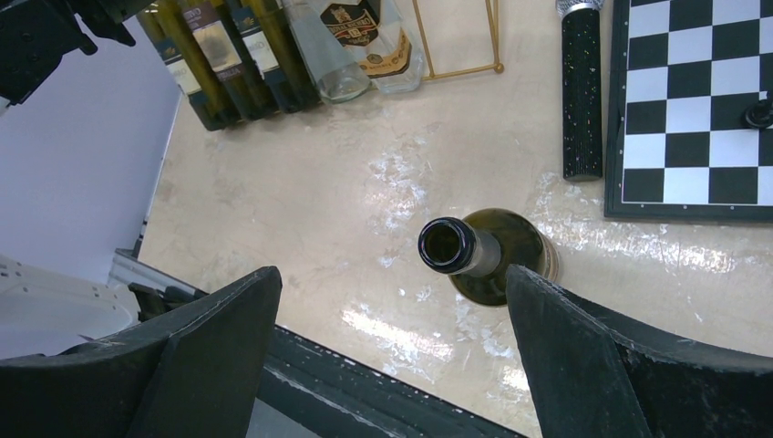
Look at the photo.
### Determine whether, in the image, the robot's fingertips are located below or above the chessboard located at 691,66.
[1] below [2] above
[1] below

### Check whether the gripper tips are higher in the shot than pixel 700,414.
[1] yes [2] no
[1] yes

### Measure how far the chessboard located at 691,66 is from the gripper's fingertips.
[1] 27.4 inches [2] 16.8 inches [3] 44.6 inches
[2] 16.8 inches

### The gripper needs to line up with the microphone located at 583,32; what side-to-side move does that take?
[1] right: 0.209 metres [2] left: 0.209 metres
[1] right: 0.209 metres

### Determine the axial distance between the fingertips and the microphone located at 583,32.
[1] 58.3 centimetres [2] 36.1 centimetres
[2] 36.1 centimetres

